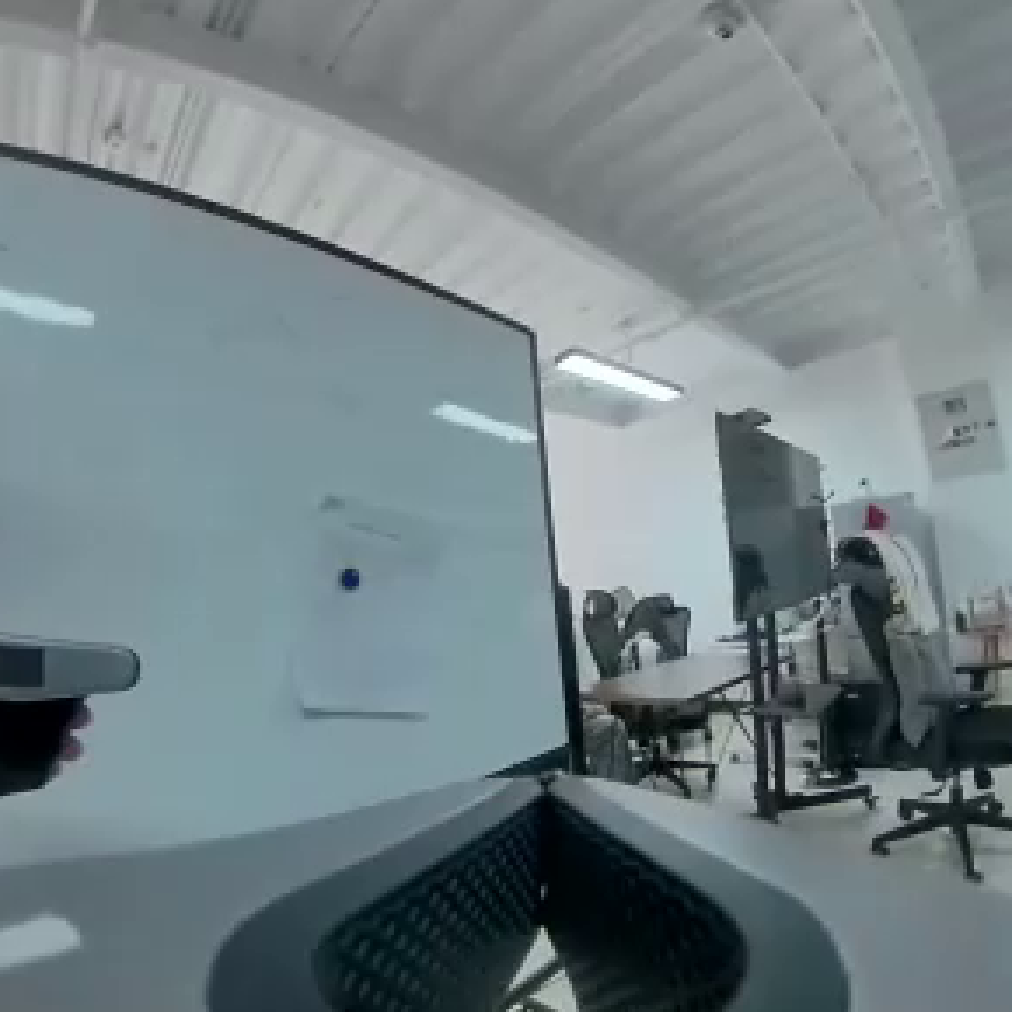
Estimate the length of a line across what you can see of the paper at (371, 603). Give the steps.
Actual span ≈ 30.4 cm
Edge pixels: (362, 714), (379, 509)
Span in pixels = √((379 - 362)² + (714 - 509)²) = 206 px
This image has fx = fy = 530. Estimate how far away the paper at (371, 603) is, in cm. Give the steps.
Distance = focal length × actual span / span in pixels = 530 × 30.4 / 206 = 78.2 cm
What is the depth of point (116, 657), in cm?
23.1
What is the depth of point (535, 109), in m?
1.737
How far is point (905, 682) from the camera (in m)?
1.583
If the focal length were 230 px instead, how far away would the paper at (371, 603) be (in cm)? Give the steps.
Distance = focal length × actual span / span in pixels = 230 × 30.4 / 206 = 33.9 cm
